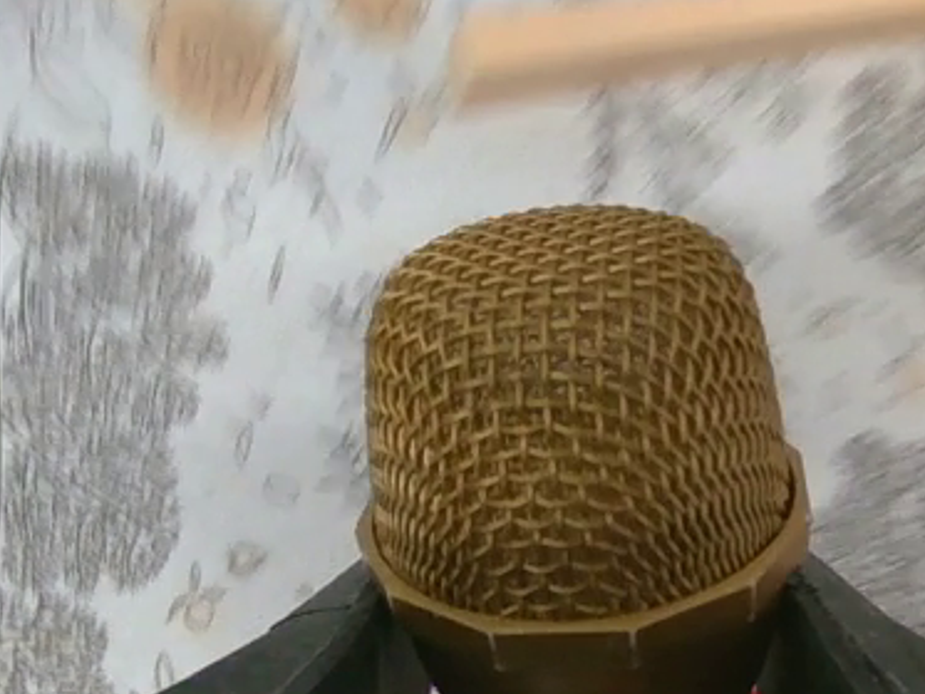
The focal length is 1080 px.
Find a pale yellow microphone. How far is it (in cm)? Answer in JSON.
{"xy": [584, 524], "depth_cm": 9.6}
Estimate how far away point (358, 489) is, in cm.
22.8
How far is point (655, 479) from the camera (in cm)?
9.7
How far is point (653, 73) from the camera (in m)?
0.251
